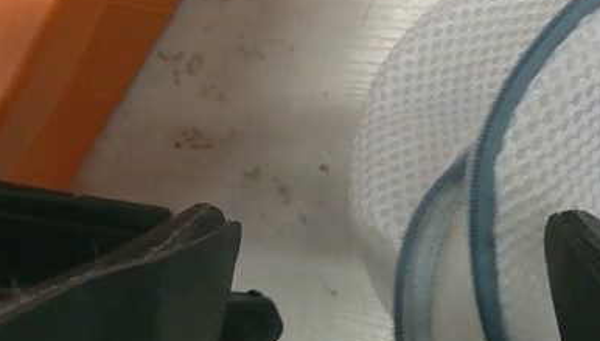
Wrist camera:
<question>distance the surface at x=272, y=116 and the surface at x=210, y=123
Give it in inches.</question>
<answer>1.2 in</answer>
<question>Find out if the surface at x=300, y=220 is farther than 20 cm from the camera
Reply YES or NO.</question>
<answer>YES</answer>
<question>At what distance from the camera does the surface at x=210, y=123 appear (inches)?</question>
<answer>11.9 in</answer>
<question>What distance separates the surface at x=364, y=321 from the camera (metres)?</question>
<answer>0.272 m</answer>
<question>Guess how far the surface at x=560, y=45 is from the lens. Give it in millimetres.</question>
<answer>148 mm</answer>
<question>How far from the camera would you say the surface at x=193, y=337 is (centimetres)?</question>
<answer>12.9 cm</answer>
